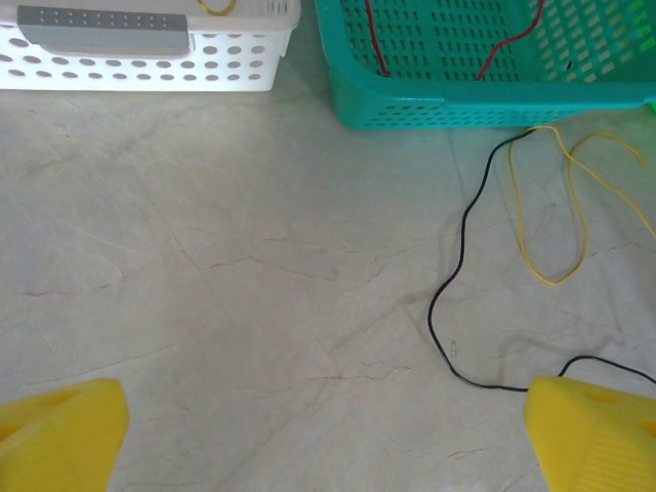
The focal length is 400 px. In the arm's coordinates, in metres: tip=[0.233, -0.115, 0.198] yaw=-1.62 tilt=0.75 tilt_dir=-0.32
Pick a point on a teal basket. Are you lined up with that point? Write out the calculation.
Teal basket: pixel (588, 56)
Spot straight below the gripper: (256, 371)
Error right in the image: about 0.251 m
Error up in the image: about 0.239 m
Image right, in the arm's axes = (cos(yaw), sin(yaw)) = (cos(-1.62), sin(-1.62)) = (-0.049, -0.999)
Image up, in the arm's axes = (-sin(yaw), cos(yaw)) = (0.999, -0.049)
Move = error right * image right + error up * image up = 0.251 * (-0.049, -0.999) + 0.239 * (0.999, -0.049) = (0.226, -0.262) m
Target = tip + move = (0.233, -0.115) + (0.226, -0.262) = (0.459, -0.377) m
Distance to move = sqrt(0.226^2 + (-0.262)^2) = 0.346 m
Lined up (within 0.02 m)? 0.346 >= 0.02, so no
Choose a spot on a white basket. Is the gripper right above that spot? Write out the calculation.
White basket: pixel (236, 50)
Spot straight below the gripper: (256, 371)
Error right in the image: about -0.024 m
Error up in the image: about 0.190 m
Image right, in the arm's axes = (cos(yaw), sin(yaw)) = (cos(-1.62), sin(-1.62)) = (-0.049, -0.999)
Image up, in the arm's axes = (-sin(yaw), cos(yaw)) = (0.999, -0.049)
Move = error right * image right + error up * image up = -0.024 * (-0.049, -0.999) + 0.190 * (0.999, -0.049) = (0.191, 0.015) m
Target = tip + move = (0.233, -0.115) + (0.191, 0.015) = (0.424, -0.100) m
Distance to move = sqrt(0.191^2 + 0.015^2) = 0.192 m
Lined up (within 0.02 m)? 0.192 >= 0.02, so no
